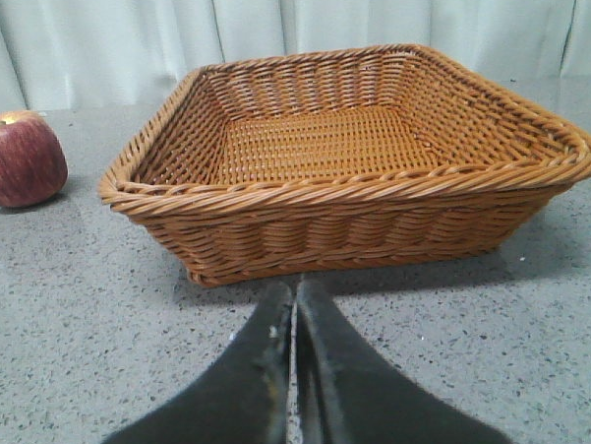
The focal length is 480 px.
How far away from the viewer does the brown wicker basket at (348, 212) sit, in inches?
approx. 8.8 inches
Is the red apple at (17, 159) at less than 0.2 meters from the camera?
no
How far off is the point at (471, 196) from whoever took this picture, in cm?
approx. 21.7 centimeters
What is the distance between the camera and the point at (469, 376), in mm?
approx. 199 millimeters
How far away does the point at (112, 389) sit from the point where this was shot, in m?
approx. 0.207 meters
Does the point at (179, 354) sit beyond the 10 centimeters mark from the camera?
yes
